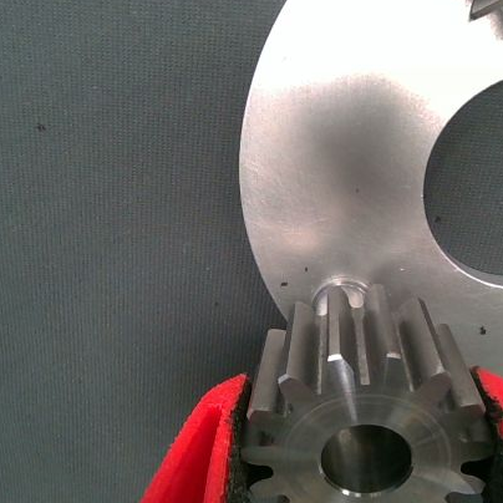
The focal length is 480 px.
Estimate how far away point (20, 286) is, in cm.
13.4
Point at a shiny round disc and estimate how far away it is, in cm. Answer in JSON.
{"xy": [336, 152], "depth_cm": 10.9}
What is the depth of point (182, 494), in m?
0.070
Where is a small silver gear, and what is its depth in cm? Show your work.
Position in the image: (364, 443)
Edge pixels: (250, 401), (488, 431)
Apparent span = sqrt((488 - 250)^2 + (431 - 401)^2) = 240 px
Actual span: about 4.0 cm
Distance = focal length * actual span / apparent span = 480 * 4.0 / 240 = 8.0 cm
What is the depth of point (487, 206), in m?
0.118
